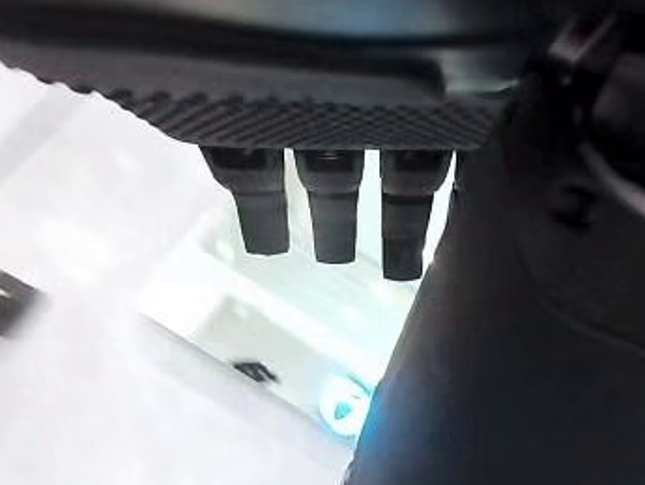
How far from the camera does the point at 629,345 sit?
54 mm

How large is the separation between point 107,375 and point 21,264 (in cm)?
14.1

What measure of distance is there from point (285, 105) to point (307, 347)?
1.895 feet

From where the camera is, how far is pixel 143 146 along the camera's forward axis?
0.68m

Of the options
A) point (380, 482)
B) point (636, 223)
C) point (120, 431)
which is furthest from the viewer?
point (120, 431)

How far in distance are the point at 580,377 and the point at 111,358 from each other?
602 millimetres

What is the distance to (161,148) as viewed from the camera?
27.02 inches

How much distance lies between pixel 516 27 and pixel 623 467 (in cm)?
4.9

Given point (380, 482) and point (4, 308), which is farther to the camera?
point (4, 308)

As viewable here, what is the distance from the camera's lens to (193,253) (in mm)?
646

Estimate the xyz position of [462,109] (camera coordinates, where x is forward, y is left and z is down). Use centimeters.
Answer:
(6.7, -1.7, -1.5)

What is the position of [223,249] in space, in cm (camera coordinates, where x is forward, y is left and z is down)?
(65.2, 10.8, 1.1)

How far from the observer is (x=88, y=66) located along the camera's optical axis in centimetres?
6.2

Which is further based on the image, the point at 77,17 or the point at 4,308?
the point at 4,308

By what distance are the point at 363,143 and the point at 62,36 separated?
3.6 cm

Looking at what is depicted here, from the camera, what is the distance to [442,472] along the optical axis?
7.1 centimetres

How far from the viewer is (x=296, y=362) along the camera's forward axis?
0.62m

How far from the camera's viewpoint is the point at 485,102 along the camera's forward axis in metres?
0.07

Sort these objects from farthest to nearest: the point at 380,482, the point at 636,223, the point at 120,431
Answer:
the point at 120,431
the point at 380,482
the point at 636,223

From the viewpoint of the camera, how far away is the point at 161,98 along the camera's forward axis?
0.228ft

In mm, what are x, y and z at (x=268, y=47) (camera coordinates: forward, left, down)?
(58, 5, -18)

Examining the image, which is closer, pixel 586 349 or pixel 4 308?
pixel 586 349

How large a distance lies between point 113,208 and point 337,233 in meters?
0.56
